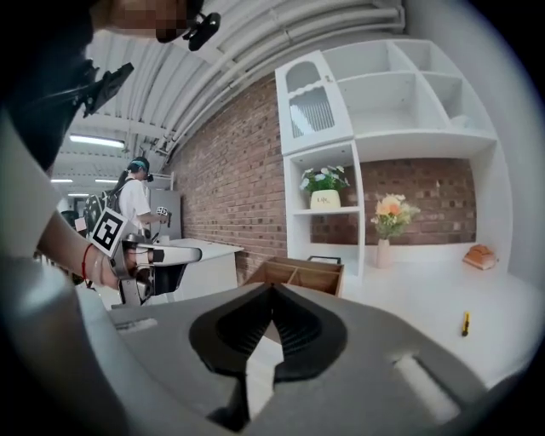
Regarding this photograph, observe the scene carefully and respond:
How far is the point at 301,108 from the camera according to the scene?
0.47 m

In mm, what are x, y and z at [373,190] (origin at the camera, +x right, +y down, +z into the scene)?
(544, -151, 587)

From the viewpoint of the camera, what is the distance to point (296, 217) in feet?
1.85

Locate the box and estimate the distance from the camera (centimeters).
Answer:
(298, 273), 27.1 centimeters

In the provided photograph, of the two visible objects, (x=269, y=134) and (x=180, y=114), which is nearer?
(x=269, y=134)

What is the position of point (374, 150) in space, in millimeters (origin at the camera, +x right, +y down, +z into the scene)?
(432, -291, 428)

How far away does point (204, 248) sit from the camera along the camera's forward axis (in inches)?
43.31

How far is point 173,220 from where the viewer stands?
175.1 cm

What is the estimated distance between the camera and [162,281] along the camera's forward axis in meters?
0.17

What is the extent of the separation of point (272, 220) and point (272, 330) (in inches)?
31.34

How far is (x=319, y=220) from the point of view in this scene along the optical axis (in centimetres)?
76.0

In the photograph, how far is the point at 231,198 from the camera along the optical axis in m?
1.21

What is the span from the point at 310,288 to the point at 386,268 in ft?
1.39

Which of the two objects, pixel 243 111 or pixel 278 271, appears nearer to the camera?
pixel 278 271

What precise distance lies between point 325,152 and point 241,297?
0.55m

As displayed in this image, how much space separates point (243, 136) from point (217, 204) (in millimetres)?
762

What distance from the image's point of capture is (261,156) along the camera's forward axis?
1005 mm

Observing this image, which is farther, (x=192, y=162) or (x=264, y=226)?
(x=192, y=162)
